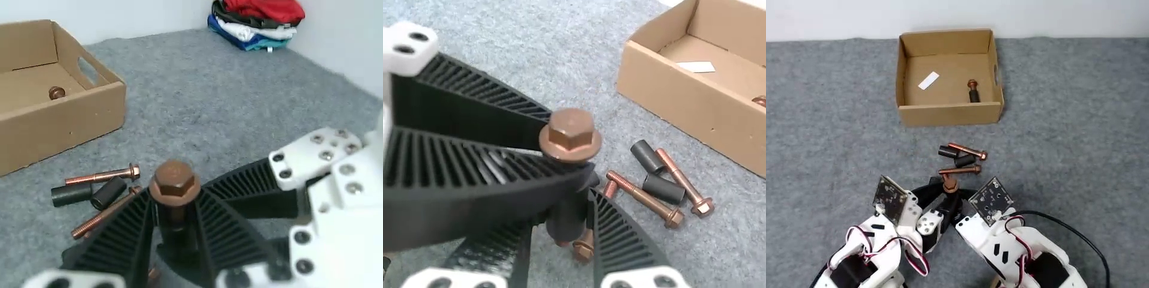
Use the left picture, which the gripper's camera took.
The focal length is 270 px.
i need the depth for the surface at x=40, y=143
(A) 13.7 cm
(B) 27.4 cm
-> (B)
How far is it from the surface at x=259, y=151 over to the bolt at x=174, y=182?
(A) 29.0 cm
(B) 47.3 cm
-> (A)
depth from camera for the bolt at x=174, y=182
(A) 4.0 cm
(B) 2.5 cm
(C) 6.4 cm
(D) 10.3 cm
-> (D)
How far apart are the surface at x=44, y=65 and the surface at x=235, y=157 in real space, point to point?
(A) 115.5 cm
(B) 60.7 cm
(C) 31.9 cm
(D) 16.8 cm
-> (C)
Can you measure the surface at x=115, y=115 to the surface at x=125, y=71?
(A) 22.6 cm
(B) 11.1 cm
(C) 15.8 cm
-> (C)
At what distance from the camera does the surface at x=115, y=115 appear?
(A) 58.9 cm
(B) 17.7 cm
(C) 32.3 cm
(D) 107.3 cm
-> (C)
Say which is nearer to the lens: the surface at x=125, y=71 or the surface at x=259, y=151.
(A) the surface at x=259, y=151
(B) the surface at x=125, y=71
-> (A)
